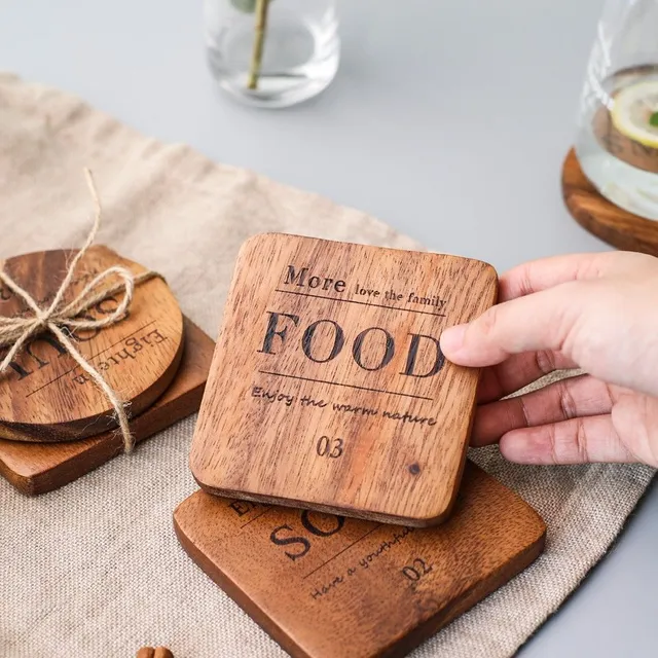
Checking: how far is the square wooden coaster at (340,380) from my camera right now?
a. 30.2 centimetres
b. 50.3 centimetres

b.

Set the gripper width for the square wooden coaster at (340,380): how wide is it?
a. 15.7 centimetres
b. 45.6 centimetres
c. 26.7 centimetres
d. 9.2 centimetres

d.

